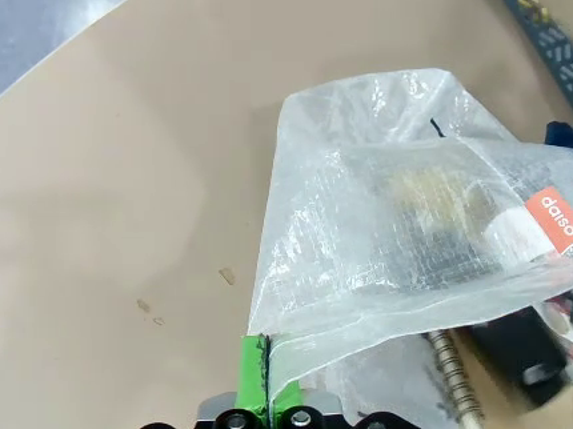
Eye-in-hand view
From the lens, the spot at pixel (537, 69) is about 37 cm away.
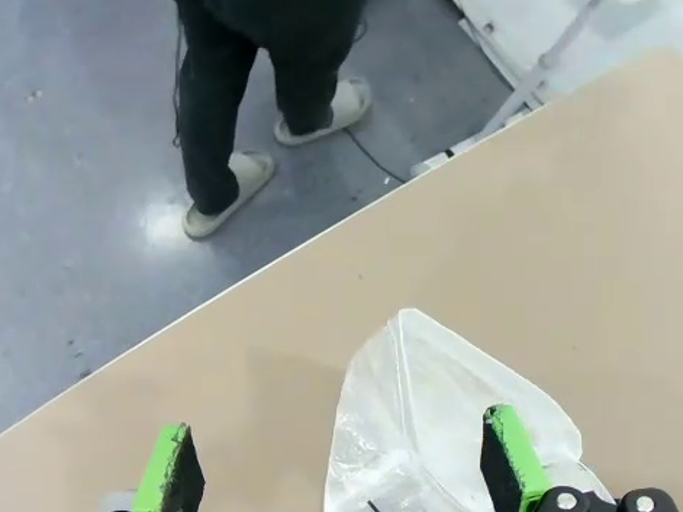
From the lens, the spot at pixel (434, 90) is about 160 cm away.
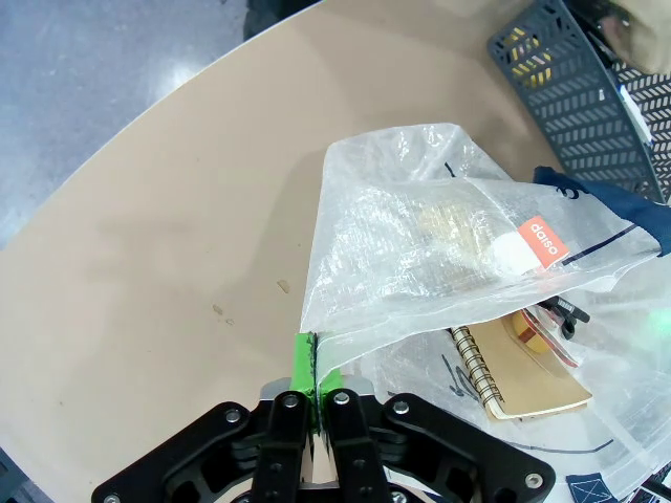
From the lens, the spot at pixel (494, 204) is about 22 cm away.
